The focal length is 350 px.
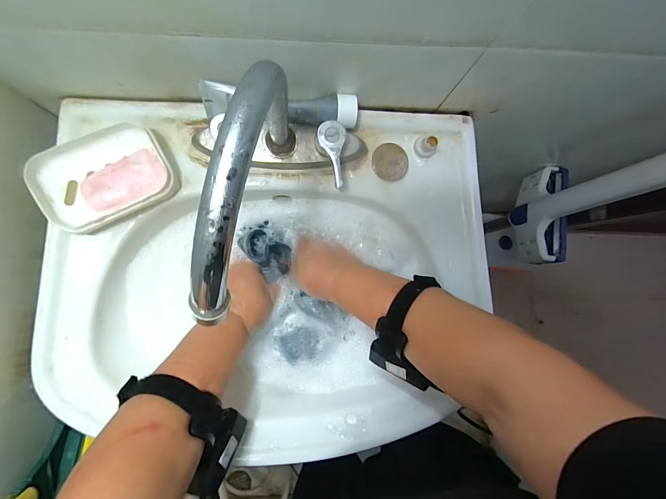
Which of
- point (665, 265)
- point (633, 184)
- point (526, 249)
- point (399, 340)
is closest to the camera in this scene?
point (399, 340)

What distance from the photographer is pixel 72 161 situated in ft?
1.108

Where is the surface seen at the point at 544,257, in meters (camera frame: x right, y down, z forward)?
(0.364, 0.014, 0.606)

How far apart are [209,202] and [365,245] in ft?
0.951

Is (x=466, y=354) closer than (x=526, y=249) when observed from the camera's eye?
Yes

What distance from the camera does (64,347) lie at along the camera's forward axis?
0.358 meters

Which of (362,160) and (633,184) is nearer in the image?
(362,160)

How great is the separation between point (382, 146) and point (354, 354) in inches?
9.91

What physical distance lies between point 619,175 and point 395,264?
31.7 cm

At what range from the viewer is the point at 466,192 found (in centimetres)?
40.9

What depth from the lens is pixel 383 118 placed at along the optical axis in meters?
0.394

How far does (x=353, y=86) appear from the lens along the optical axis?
1.161 feet

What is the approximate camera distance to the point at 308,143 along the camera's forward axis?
1.222 feet

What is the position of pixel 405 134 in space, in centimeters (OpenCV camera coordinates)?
(8.4, -13.3, 40.8)

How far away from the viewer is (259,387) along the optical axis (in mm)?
413

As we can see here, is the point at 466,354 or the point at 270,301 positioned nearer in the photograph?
the point at 466,354

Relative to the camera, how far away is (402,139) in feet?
1.341

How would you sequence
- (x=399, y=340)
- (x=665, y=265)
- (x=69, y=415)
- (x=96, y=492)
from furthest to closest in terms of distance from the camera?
(x=665, y=265) > (x=69, y=415) > (x=399, y=340) > (x=96, y=492)

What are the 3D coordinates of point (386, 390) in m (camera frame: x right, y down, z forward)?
(0.063, 0.165, 0.412)

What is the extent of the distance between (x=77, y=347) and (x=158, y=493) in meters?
0.210

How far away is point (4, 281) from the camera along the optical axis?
0.339 metres

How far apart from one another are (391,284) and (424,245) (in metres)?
0.096

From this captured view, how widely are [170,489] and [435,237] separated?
0.338 m
